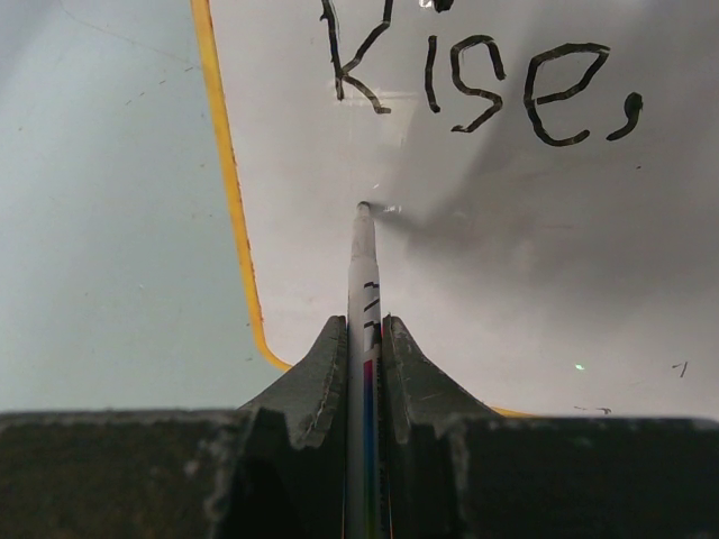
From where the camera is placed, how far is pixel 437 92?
5.84 inches

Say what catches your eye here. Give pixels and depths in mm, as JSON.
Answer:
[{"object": "marker", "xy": [365, 256], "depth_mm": 163}, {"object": "writing", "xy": [563, 96], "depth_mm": 139}, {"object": "whiteboard", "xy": [563, 258], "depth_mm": 172}]

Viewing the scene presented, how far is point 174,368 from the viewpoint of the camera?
286 millimetres

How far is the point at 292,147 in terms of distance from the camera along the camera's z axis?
0.174 meters

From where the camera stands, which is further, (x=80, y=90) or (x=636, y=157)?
(x=80, y=90)

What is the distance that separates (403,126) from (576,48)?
0.054m

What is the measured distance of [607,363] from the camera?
198mm

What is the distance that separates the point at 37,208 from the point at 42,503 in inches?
14.00

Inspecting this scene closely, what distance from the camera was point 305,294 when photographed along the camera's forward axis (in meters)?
0.219

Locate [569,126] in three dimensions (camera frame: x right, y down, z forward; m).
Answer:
(0.063, -0.043, 0.143)

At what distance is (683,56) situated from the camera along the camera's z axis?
0.125 meters

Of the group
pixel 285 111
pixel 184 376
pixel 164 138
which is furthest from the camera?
pixel 164 138

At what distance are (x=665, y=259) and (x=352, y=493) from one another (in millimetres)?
135

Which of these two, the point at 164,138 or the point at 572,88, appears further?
the point at 164,138

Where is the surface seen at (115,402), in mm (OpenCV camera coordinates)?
(-145, 79, 288)

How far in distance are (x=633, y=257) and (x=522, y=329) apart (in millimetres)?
52

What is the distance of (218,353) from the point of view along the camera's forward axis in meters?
0.283

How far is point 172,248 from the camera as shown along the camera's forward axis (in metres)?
0.300
